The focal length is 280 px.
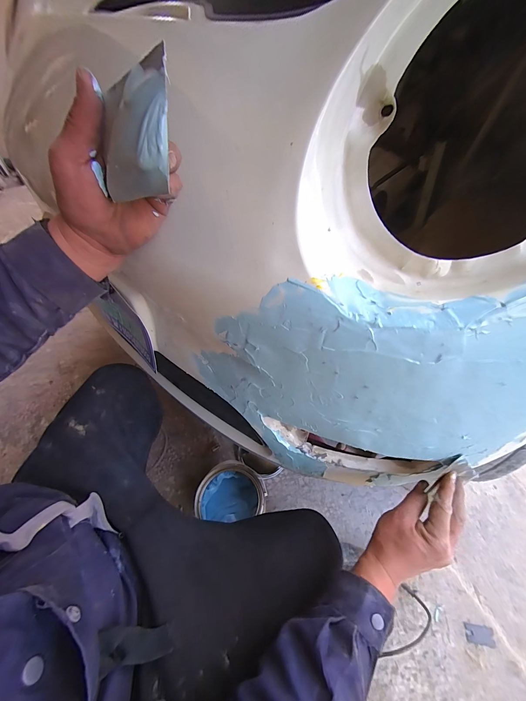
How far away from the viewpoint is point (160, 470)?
2.786 feet

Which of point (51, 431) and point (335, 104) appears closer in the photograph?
point (335, 104)

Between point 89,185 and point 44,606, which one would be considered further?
point 89,185

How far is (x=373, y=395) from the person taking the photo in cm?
32.6

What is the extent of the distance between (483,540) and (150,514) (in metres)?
0.806

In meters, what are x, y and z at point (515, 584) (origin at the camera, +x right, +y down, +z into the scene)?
(0.588, 0.543, 0.659)

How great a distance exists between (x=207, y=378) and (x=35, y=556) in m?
0.275

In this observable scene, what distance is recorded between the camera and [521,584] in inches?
25.90

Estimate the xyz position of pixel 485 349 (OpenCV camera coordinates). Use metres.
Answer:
(0.209, -0.001, 0.267)

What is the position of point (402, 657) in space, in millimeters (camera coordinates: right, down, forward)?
(292, 639, 590)

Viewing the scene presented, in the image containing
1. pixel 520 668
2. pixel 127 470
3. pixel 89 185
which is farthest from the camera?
pixel 520 668

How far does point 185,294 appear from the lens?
1.130ft

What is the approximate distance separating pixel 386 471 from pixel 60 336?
1342 millimetres

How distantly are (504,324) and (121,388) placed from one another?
603 mm

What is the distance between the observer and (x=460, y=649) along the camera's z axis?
596 millimetres

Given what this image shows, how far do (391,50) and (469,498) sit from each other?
959 millimetres

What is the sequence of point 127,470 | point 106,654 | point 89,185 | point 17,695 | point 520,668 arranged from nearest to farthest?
point 17,695
point 89,185
point 106,654
point 127,470
point 520,668

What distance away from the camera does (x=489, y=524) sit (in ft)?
2.397

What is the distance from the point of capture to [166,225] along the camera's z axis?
0.301 meters

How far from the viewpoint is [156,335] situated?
481 millimetres

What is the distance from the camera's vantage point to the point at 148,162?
0.192m

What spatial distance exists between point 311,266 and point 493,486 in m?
0.909

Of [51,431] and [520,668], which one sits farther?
[520,668]
